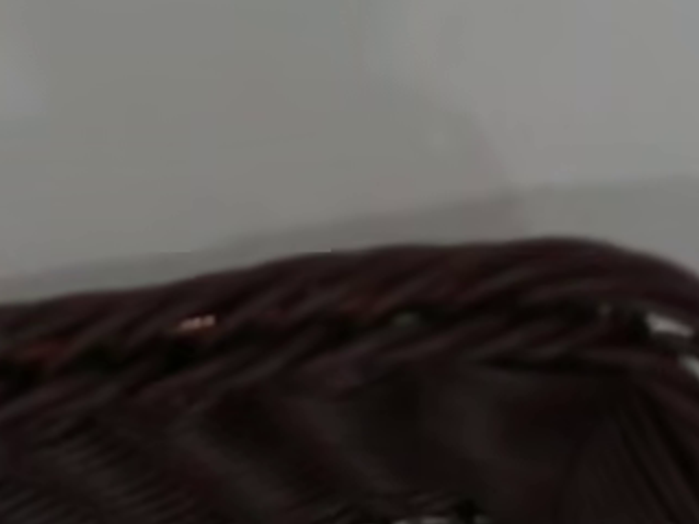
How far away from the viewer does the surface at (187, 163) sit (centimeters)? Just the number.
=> 29.4
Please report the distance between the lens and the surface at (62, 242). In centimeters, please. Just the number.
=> 29.2
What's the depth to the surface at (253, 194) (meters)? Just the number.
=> 0.293
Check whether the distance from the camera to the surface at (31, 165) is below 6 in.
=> No
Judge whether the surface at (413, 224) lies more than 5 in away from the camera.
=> Yes
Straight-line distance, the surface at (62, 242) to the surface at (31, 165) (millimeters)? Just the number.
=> 19
